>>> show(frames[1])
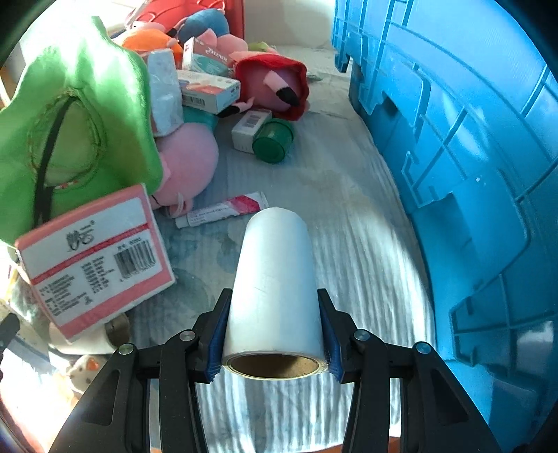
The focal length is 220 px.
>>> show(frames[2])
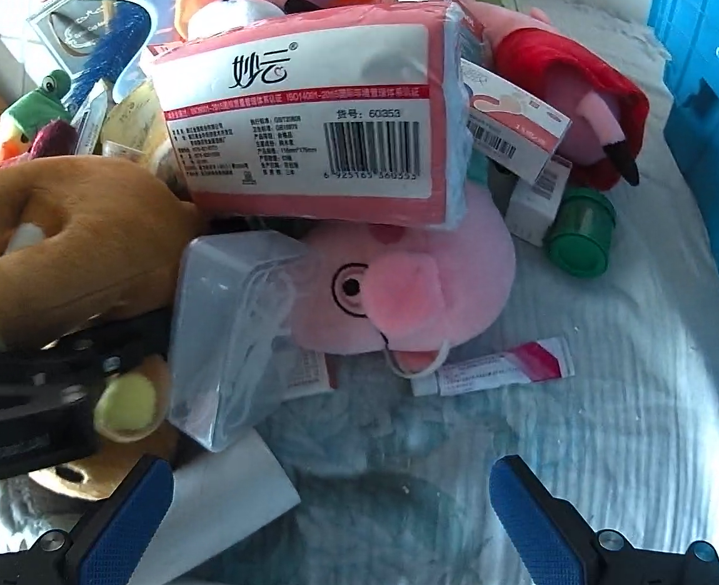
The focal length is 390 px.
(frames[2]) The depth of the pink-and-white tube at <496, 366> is 19 centimetres.
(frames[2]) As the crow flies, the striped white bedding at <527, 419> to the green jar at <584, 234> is 11 centimetres.
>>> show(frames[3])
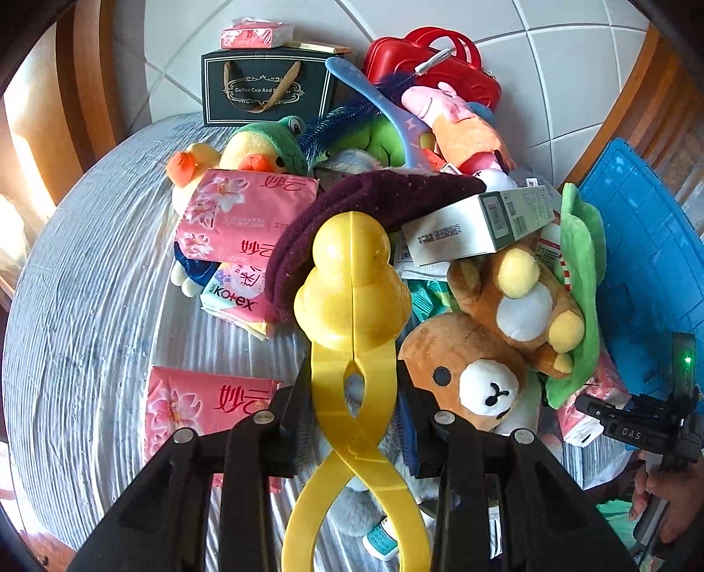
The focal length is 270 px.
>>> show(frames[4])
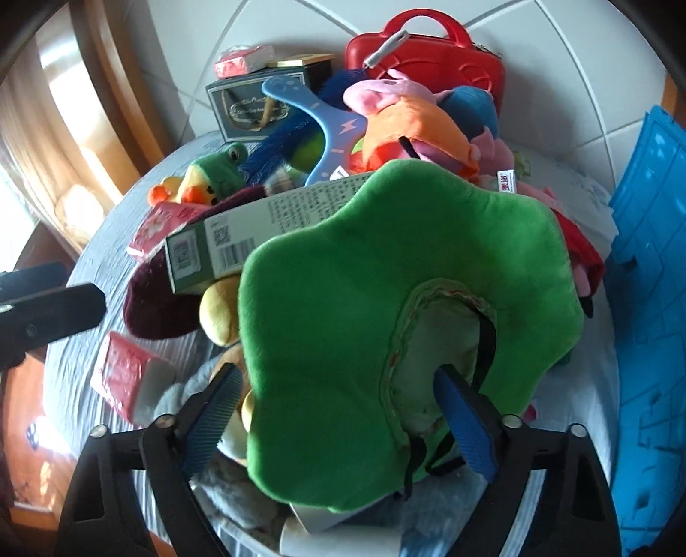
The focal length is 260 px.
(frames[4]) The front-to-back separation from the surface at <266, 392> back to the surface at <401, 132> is 12 centimetres.
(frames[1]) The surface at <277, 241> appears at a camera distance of 12 centimetres.
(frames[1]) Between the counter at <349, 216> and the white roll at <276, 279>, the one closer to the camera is the white roll.
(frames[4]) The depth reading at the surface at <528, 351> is 13 centimetres.
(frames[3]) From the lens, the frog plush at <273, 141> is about 25 centimetres away.
